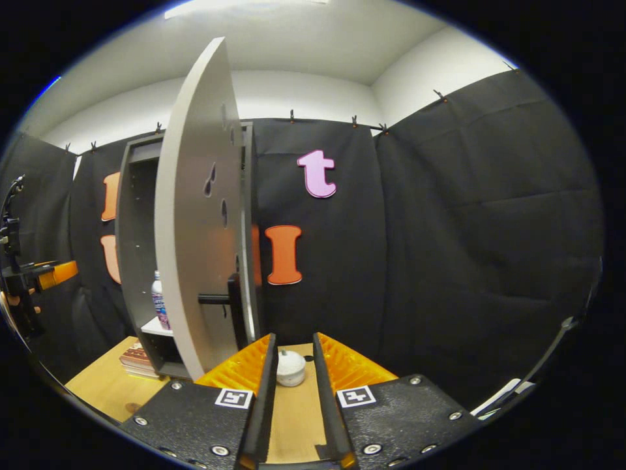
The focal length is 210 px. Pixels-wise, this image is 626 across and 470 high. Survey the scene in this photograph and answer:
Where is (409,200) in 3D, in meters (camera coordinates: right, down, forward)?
(0.464, -0.185, 0.902)

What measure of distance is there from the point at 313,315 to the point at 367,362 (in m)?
0.941

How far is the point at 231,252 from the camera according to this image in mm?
270

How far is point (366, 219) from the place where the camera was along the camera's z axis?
1032mm

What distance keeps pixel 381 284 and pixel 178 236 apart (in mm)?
1074

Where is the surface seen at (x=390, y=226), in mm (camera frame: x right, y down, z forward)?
(409, -53, 1033)

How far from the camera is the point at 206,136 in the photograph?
13.3cm

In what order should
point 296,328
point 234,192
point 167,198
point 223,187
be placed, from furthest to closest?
point 296,328 → point 234,192 → point 223,187 → point 167,198

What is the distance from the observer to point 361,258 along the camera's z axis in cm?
101.3

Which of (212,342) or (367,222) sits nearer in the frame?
(212,342)

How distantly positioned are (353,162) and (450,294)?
860 mm

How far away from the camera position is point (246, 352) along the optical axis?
4.11 inches

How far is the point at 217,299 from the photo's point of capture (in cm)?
11.6

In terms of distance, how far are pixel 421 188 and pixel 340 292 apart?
26.65 inches

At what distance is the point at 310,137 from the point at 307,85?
58.4 cm

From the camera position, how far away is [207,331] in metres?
0.112

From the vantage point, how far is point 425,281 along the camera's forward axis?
0.793 meters

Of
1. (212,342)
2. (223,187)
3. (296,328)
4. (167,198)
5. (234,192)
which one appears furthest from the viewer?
(296,328)

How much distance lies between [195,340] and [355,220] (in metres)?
0.984

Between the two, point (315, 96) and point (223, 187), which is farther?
point (315, 96)

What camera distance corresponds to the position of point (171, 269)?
0.081 metres

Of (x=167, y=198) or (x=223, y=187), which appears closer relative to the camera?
(x=167, y=198)

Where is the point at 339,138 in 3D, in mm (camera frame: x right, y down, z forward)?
(161, -618, 1050)
